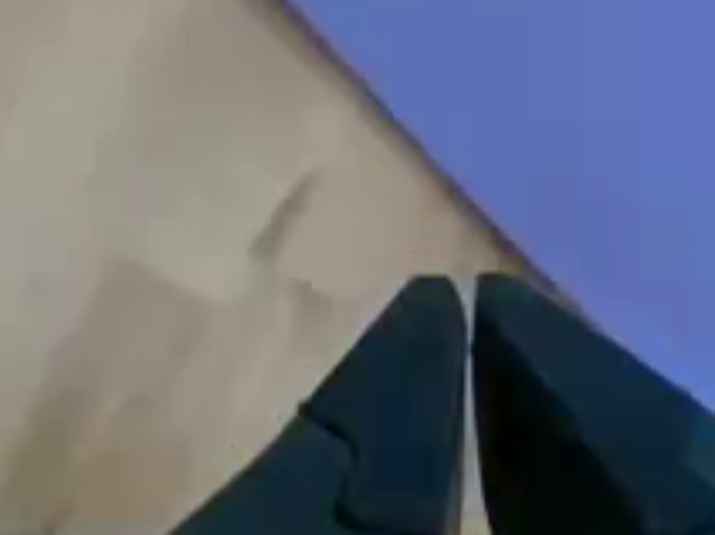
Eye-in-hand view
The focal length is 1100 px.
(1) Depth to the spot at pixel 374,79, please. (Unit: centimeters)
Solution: 24.1 cm
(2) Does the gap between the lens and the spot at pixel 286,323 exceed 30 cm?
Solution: no
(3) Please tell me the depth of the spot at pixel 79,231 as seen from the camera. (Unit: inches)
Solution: 8.6 in
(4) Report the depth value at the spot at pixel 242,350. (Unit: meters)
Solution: 0.225 m
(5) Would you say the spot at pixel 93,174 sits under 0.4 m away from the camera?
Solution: yes
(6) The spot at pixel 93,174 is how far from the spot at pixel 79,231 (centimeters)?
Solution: 1.2 cm
